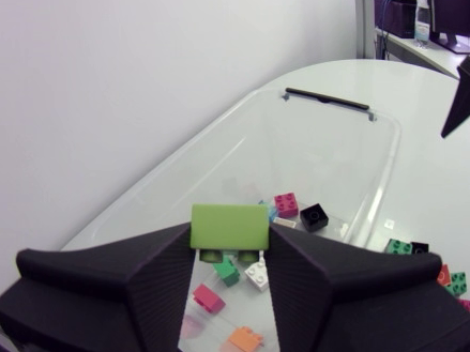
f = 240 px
1. Tell me the width of the lime-green duplo brick in the real world. Use inches. Number only.
0.7
2. how long is the lime-green duplo brick actually, not in the image
Use inches. Number only.
1.2
3. What distance separates the lime-green duplo brick from the camera? Use inches. Number only.
3.6
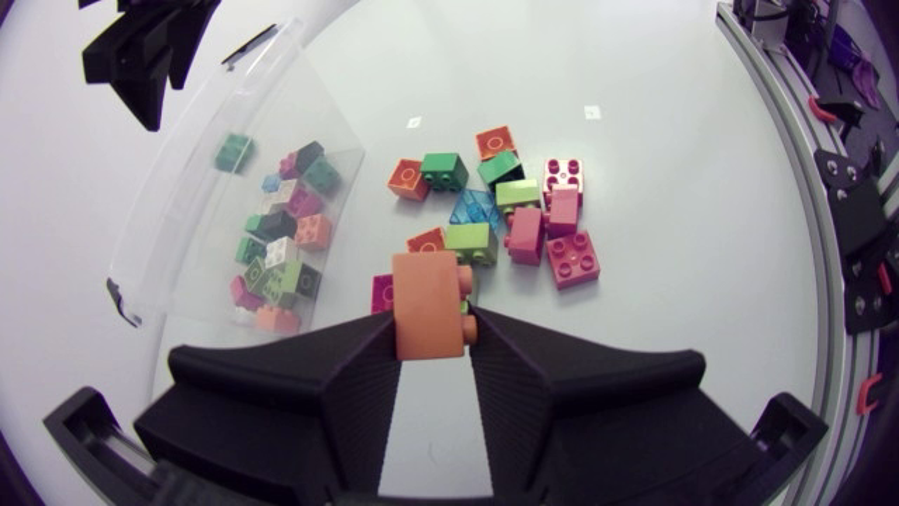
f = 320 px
4. Tell me the width of the orange brick in the real world. Use inches. Number only.
0.7
5. how long is the orange brick actually, not in the image
Use inches. Number only.
1.2
6. What distance separates the orange brick from the camera? Use inches. Number only.
3.5
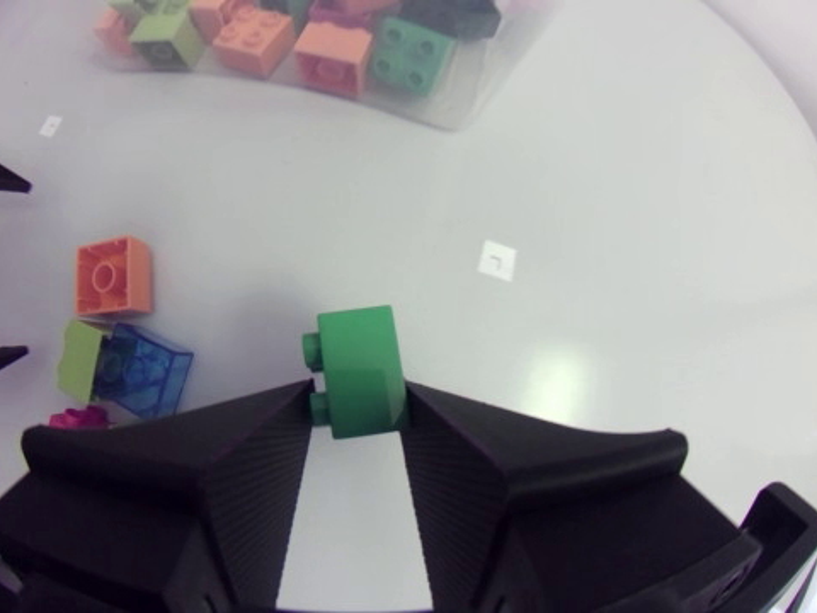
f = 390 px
7. Tell me the width of the green brick in the real world. Use inches. Number only.
0.8
8. how long is the green brick actually, not in the image
Use inches. Number only.
1.3
9. What distance separates the green brick from the camera? Use inches. Number only.
3.8
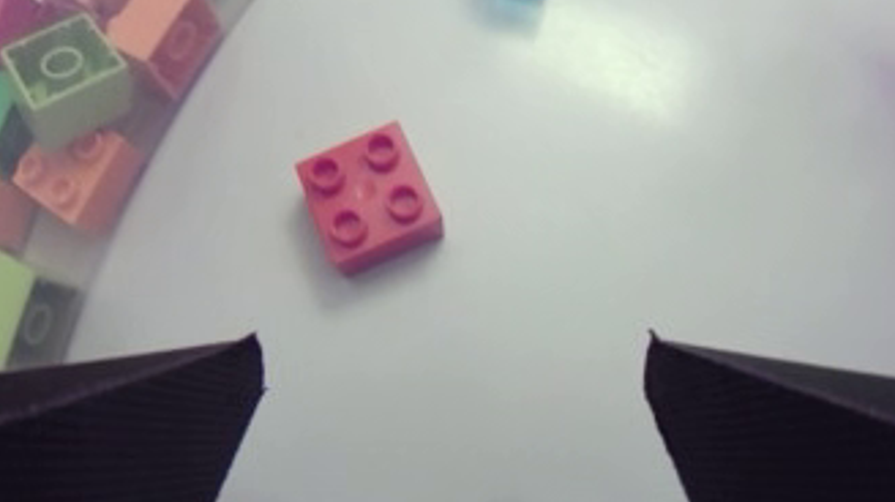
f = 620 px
10. Tell me the width of the red brick in the real world. Use inches. Number only.
1.3
11. What distance separates the red brick from the camera? Use inches. Number only.
6.4
